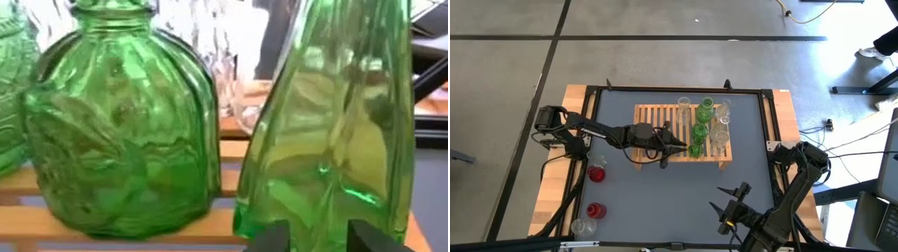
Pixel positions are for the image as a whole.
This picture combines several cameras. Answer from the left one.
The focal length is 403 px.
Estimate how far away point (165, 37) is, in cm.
13.2
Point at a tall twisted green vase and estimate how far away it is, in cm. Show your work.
Position in the image: (332, 124)
Opposite edges: (267, 97), (414, 120)
Span in the image = sqrt((414 - 267)^2 + (120 - 97)^2) = 149 px
Real span ≈ 4.1 cm
Depth = focal length * real span / span in the image = 403 * 4.1 / 149 = 11.1 cm
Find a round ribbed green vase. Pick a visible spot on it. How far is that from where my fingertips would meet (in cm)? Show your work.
Where the fingertips would meet: pixel (316, 236), depth ≈ 11.0 cm
Round ribbed green vase: pixel (120, 124), depth ≈ 12.1 cm
Ahead = object depth - fingertip depth = 12.1 - 11.0 = 1.1 cm
Right of the fingertips ≈ -5.8 cm
Down from the fingertips ≈ -3.1 cm
Total distance = sqrt(ahead^2 + right^2 + down^2) = sqrt(1.1^2 + (-5.8)^2 + (-3.1)^2) = 6.7 cm
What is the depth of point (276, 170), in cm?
11.7
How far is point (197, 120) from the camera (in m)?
0.135
